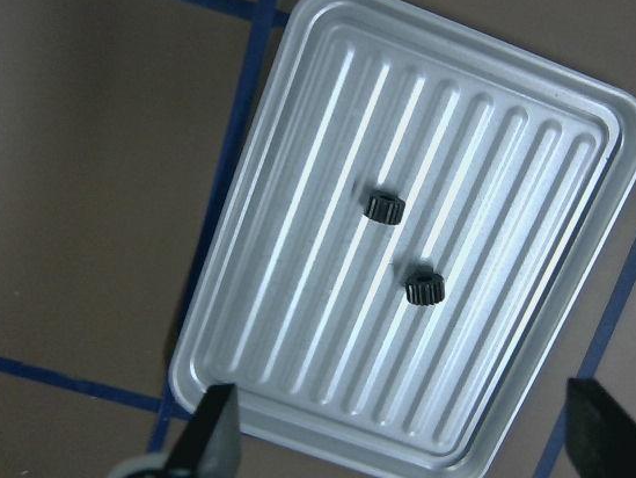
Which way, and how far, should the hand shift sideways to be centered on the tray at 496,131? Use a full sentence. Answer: For the fingers to line up with the tray at 496,131, the hand should shift 6.2 cm to the right.
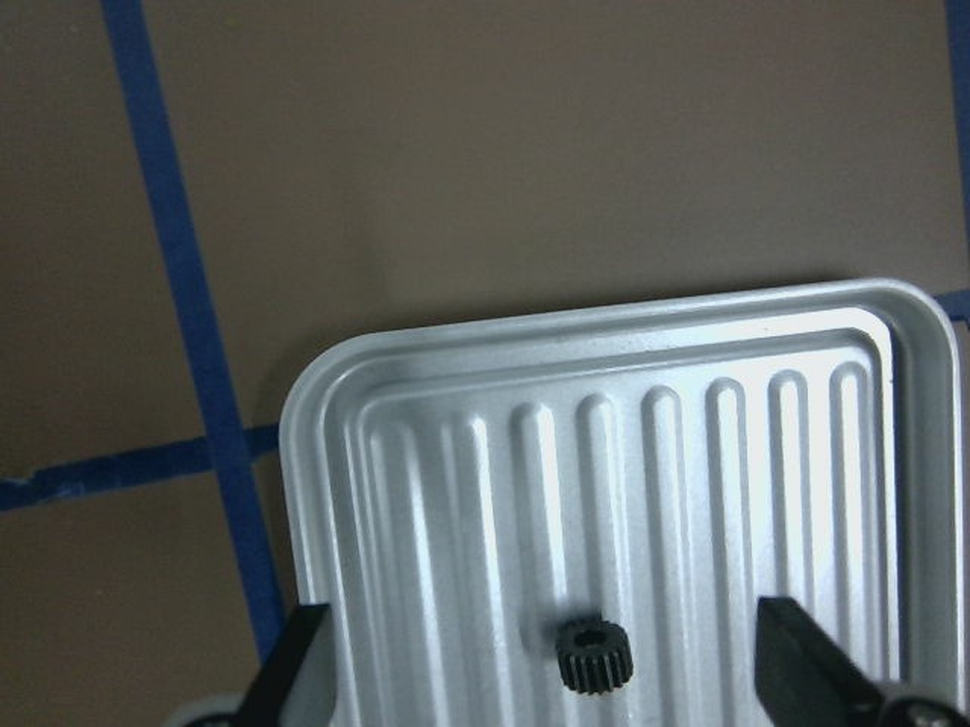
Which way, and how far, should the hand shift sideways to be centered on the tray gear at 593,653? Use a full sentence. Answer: For the fingers to line up with the tray gear at 593,653, the hand should shift 1.7 cm to the right.
